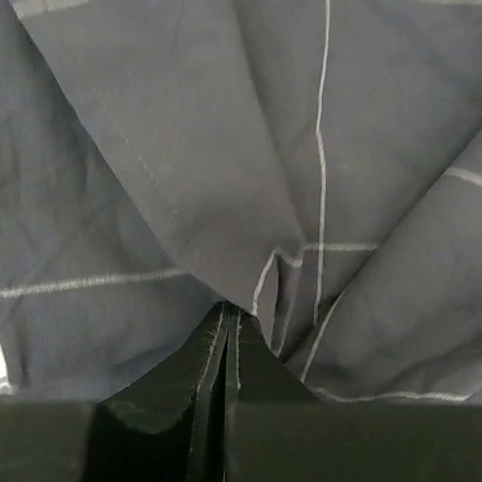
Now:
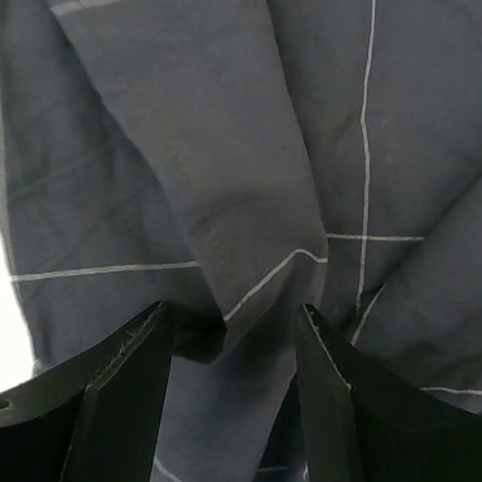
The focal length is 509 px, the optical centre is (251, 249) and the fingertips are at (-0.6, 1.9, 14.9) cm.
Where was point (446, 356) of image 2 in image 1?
[404, 361]
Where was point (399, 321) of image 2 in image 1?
[358, 328]
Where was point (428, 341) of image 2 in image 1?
[387, 348]
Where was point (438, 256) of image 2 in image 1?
[393, 263]
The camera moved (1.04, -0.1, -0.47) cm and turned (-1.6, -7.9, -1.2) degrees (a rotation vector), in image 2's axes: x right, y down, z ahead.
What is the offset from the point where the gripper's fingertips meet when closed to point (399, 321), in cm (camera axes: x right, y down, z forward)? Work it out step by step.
Match in image 1: (358, 328)
Lens distortion: small
Corrected for the turn = (358, 328) rotated by (1.6, 7.9, 1.2) degrees = (432, 319)
Shift in x = 432 − 399 = 33 px
Pixels from centre = 432 − 251 = 181 px
Depth = (focal length × move right − pixels from centre × move ahead) ÷ shift = (509 × 1.04 − 181 × (-0.47)) ÷ 33 = (529.36 − (-85.07)) ÷ 33 = 614.43 ÷ 33 = 18.6 cm
Right of the camera = (x − centre x) × depth ÷ focal length = (399 − 251) × 18.6 ÷ 509 = 5.4 cm
Down from the camera = (y − centre y) × depth ÷ focal length = (321 − 249) × 18.6 ÷ 509 = 2.6 cm
From the fingertips = (right, down, depth) − fingertips = (5.4, 2.6, 18.6) − (-0.6, 1.9, 14.9) = (6.0, 0.7, 3.7) cm
Would closing now pinch that exact spot? no
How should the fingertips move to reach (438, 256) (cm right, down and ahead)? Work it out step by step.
Match in image 1: (393, 263)
Lens distortion: small
Corrected for the turn = (393, 263) rotated by (1.6, 7.9, 1.2) degrees = (472, 253)
Shift in x = 472 − 438 = 34 px
Pixels from centre = 472 − 251 = 221 px
Depth = (focal length × move right − pixels from centre × move ahead) ÷ shift = (509 × 1.04 − 221 × (-0.47)) ÷ 34 = (529.36 − (-103.87)) ÷ 34 = 633.23 ÷ 34 = 18.6 cm
Right of the camera = (x − centre x) × depth ÷ focal length = (438 − 251) × 18.6 ÷ 509 = 6.8 cm
Down from the camera = (y − centre y) × depth ÷ focal length = (256 − 249) × 18.6 ÷ 509 = 0.3 cm
From the fingertips = (right, down, depth) − fingertips = (6.8, 0.3, 18.6) − (-0.6, 1.9, 14.9) = (7.4, -1.6, 3.7) cm
Would closing now pinch that exact spot? no
